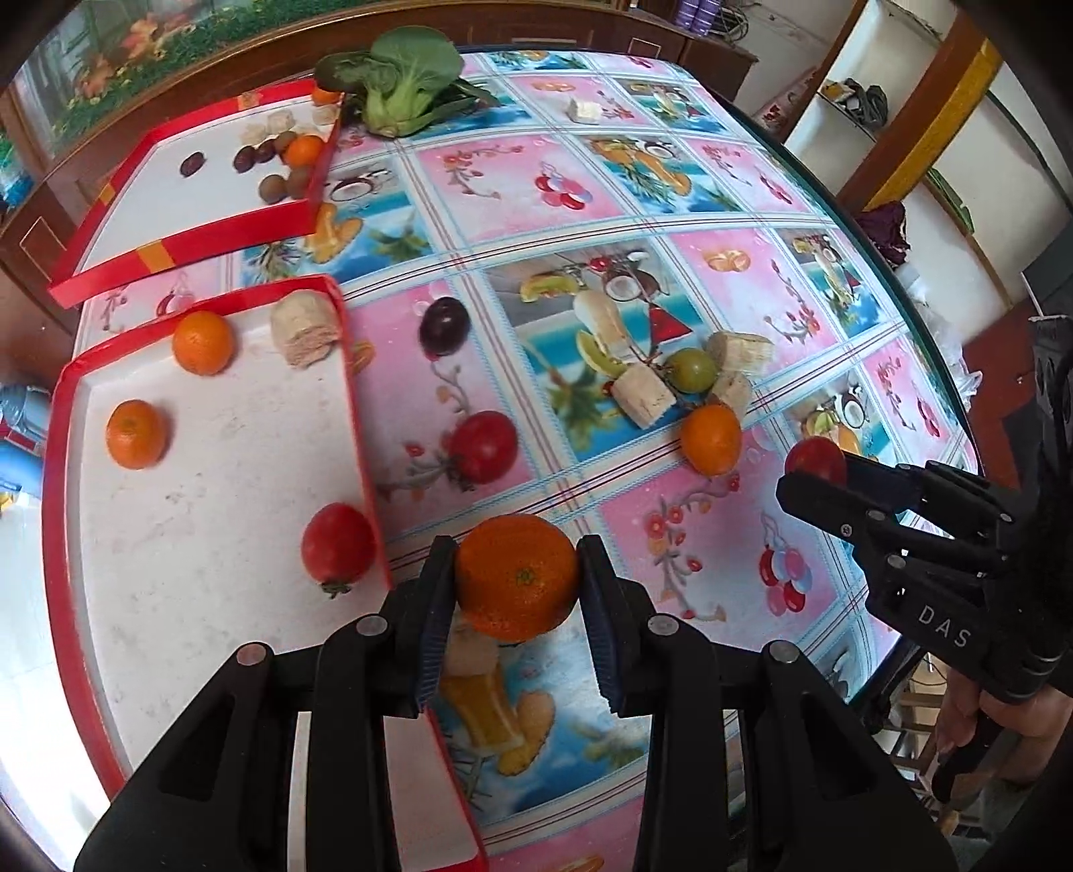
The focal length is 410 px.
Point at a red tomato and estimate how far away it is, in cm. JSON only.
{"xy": [482, 449], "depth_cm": 17.1}
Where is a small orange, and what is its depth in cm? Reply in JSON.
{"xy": [516, 567], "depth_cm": 10.0}
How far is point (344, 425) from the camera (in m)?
0.187
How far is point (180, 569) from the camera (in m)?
0.145
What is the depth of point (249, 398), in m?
0.182
